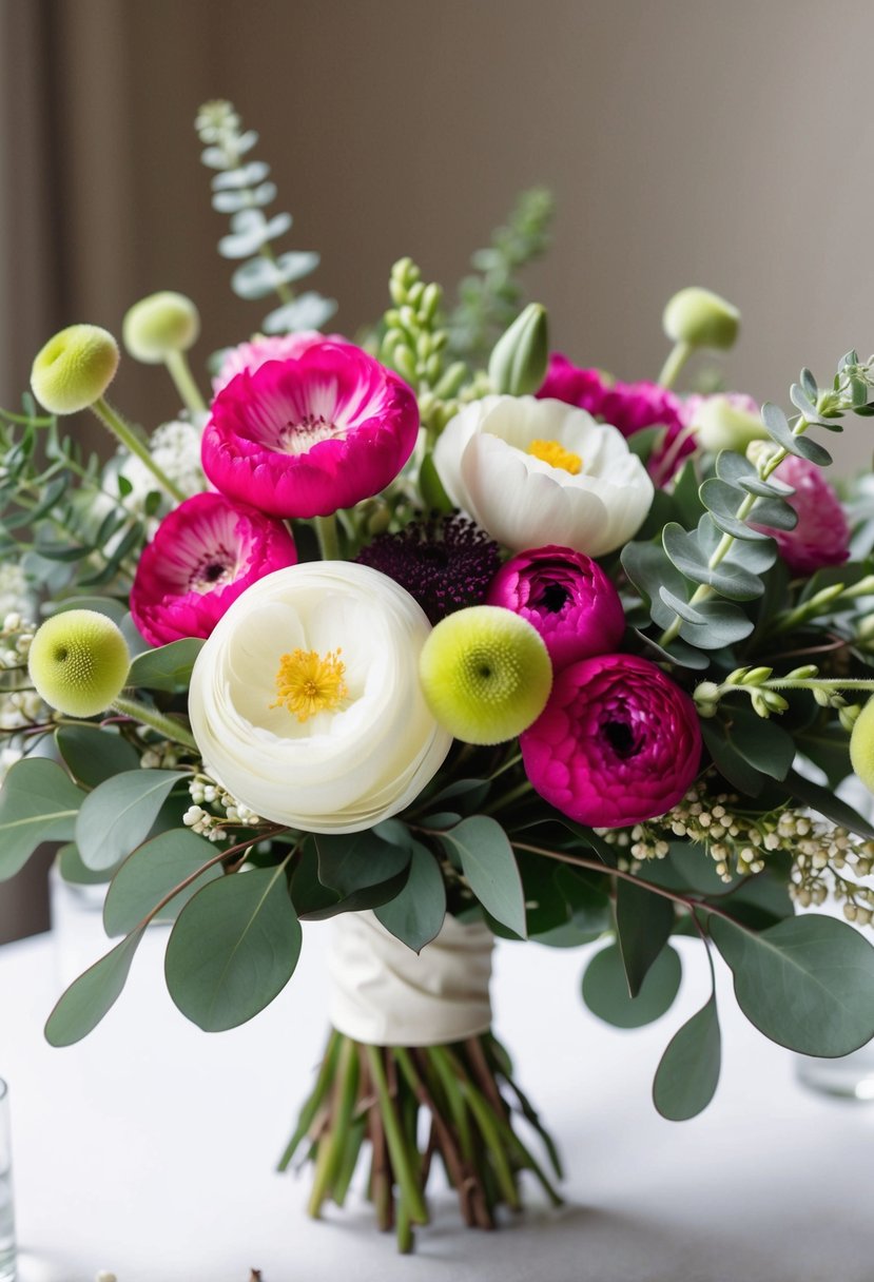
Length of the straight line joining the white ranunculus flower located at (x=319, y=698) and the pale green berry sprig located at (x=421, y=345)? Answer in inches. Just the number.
5.4
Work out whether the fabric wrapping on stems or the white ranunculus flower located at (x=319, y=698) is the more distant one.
fabric wrapping on stems
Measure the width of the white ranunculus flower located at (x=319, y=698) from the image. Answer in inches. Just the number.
2.7
